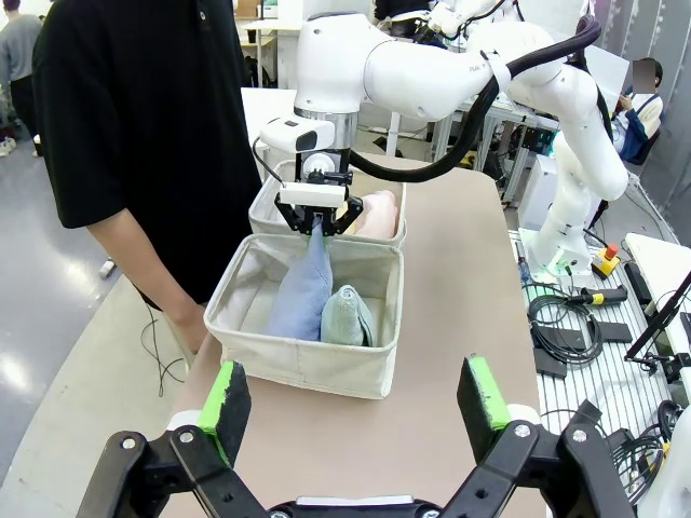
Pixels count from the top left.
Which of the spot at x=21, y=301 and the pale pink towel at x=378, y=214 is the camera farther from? the spot at x=21, y=301
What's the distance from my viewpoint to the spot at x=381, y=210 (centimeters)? 77.6 centimeters
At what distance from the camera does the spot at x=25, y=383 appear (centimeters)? 135.5 centimeters
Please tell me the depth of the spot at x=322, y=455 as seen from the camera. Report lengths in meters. 0.519 meters
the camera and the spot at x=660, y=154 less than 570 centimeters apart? yes
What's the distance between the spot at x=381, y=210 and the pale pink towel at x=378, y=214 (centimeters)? 1.2 centimeters
